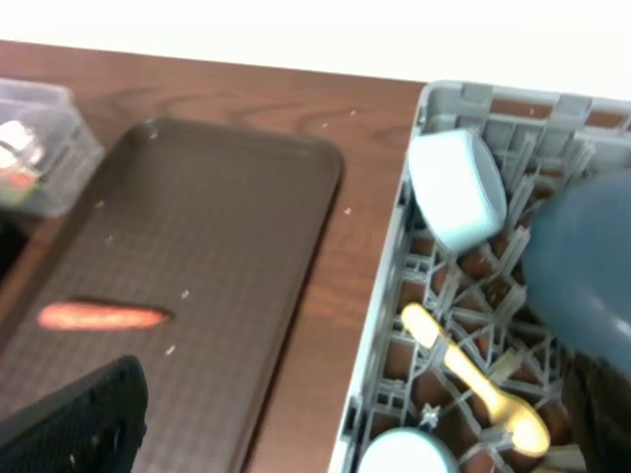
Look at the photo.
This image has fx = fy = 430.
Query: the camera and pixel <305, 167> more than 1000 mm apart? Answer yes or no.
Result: No
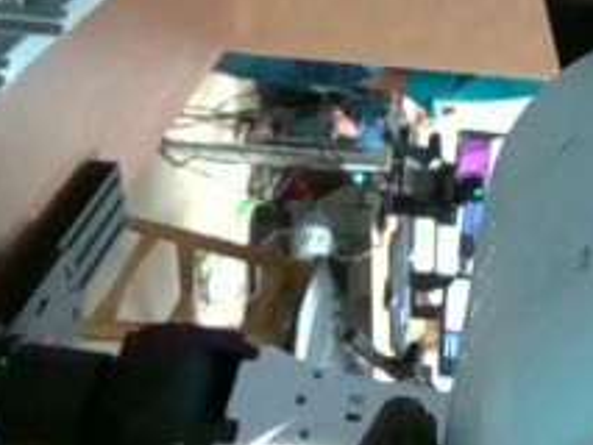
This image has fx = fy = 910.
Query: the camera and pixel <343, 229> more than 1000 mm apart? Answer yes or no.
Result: Yes
